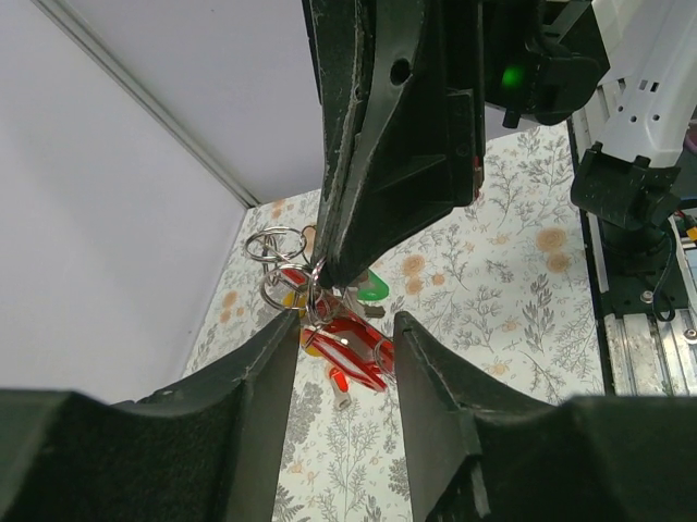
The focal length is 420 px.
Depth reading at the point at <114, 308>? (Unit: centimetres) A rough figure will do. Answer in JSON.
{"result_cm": 75}
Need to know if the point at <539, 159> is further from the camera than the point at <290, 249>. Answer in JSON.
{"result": false}
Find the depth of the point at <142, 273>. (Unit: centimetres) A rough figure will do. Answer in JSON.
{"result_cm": 80}
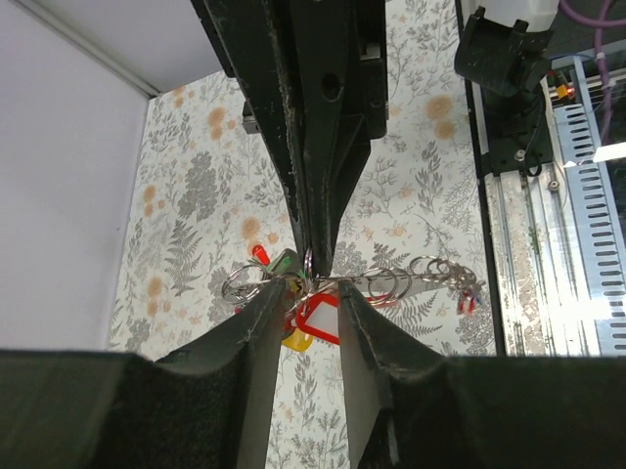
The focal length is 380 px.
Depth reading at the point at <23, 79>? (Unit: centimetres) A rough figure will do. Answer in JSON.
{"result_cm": 70}
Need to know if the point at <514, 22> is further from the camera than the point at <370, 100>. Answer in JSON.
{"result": true}
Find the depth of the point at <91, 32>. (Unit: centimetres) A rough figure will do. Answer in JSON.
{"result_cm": 78}
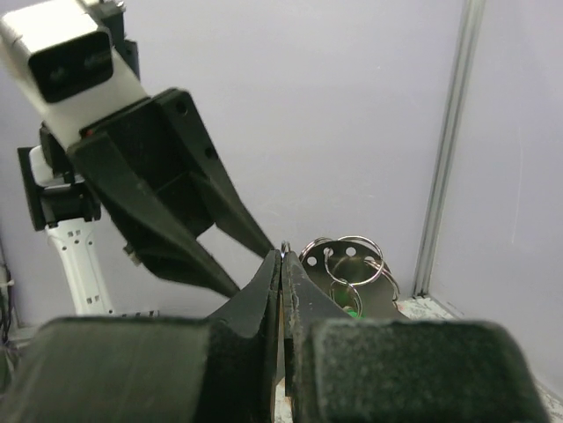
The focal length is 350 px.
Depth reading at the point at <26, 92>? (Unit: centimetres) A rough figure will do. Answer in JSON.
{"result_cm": 18}
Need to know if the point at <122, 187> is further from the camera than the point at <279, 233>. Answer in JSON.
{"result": false}
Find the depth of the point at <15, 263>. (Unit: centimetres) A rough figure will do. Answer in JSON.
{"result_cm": 70}
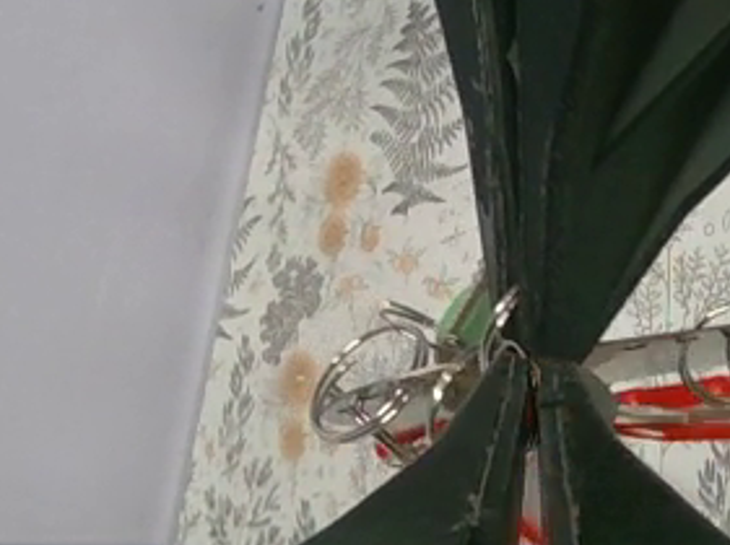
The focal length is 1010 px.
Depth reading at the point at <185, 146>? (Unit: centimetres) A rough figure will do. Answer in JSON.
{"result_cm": 82}
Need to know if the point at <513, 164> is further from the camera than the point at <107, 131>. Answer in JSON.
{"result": false}
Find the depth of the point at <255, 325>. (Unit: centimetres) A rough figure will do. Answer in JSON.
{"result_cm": 78}
